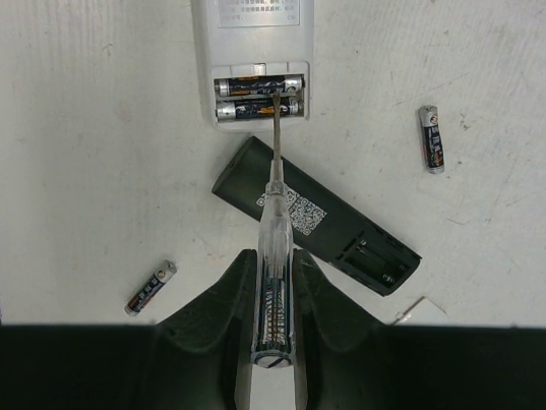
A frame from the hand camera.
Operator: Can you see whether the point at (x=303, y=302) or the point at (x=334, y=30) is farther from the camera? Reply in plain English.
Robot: In this photo, of the point at (x=303, y=302) and the point at (x=334, y=30), the more distant one is the point at (x=334, y=30).
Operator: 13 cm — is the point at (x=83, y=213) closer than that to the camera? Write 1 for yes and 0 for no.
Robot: 0
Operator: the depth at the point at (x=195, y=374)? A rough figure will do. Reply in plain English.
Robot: The point at (x=195, y=374) sits 5 cm from the camera.
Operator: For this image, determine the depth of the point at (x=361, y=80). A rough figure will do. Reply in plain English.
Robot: By my estimate, the point at (x=361, y=80) is 22 cm from the camera.
